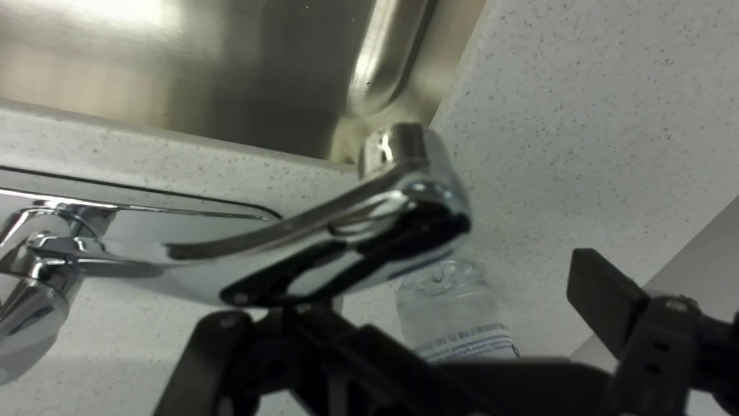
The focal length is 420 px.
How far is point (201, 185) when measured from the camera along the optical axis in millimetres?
247

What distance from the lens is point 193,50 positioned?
34.0 centimetres

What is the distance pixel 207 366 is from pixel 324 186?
175 mm

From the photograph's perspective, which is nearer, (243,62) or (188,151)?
(188,151)

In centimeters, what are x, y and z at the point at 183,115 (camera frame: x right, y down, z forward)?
(-15.5, -7.8, 34.8)

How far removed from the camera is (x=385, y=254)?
4.08 inches

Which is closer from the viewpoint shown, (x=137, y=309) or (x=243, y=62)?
(x=137, y=309)

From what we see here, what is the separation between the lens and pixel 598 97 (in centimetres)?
24.9

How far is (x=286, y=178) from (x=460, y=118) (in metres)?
0.11

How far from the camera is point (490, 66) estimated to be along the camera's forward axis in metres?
0.23

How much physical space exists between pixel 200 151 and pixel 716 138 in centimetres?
32.7

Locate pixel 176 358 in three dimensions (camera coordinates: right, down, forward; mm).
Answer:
(-159, 121, 345)

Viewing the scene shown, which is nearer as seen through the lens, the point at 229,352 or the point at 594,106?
the point at 229,352

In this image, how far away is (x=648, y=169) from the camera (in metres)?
0.29

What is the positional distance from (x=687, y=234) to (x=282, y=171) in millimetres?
324

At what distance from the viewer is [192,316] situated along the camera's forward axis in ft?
1.04

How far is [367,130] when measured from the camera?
0.34 m

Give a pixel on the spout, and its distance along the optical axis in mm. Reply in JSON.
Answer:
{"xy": [346, 249], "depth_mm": 103}
